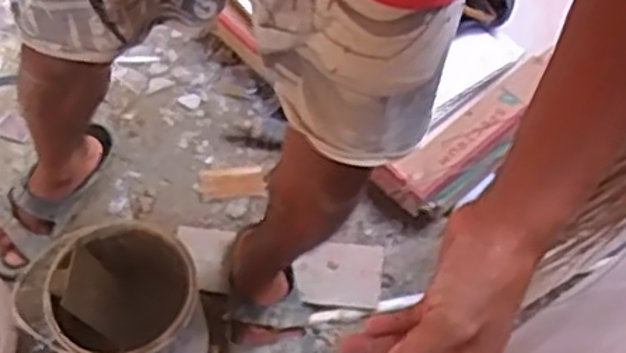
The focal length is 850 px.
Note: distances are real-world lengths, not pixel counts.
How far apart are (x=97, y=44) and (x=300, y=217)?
306 mm

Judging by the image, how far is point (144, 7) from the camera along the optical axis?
0.714 meters

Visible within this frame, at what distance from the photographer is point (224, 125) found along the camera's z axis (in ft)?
4.343

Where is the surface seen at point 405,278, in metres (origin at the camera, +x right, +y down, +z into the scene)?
(0.132, 0.148, 1.250)

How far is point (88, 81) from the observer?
886 mm

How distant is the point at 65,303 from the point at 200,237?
0.275 meters

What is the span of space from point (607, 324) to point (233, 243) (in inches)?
19.29

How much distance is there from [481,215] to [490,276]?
36 millimetres

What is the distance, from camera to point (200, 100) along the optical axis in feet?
4.396

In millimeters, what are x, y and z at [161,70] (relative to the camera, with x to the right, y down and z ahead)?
(-244, -170, 1348)

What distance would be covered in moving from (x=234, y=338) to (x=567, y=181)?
0.732 meters

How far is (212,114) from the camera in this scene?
1.333m

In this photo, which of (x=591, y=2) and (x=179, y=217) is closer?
(x=591, y=2)

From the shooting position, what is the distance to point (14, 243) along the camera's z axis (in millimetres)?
1144

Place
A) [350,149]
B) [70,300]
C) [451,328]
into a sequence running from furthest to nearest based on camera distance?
[70,300] → [350,149] → [451,328]

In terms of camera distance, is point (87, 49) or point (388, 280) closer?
point (87, 49)

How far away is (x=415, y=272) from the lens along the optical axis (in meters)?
1.250

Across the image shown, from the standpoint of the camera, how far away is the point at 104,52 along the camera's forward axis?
714 mm

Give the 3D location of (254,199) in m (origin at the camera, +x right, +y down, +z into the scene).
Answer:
(-0.090, 0.035, 1.270)

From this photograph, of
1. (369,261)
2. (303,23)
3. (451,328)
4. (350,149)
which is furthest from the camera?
(369,261)

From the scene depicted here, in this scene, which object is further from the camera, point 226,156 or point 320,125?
point 226,156

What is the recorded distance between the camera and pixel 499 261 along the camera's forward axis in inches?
17.59

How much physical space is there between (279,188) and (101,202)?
39.5 cm
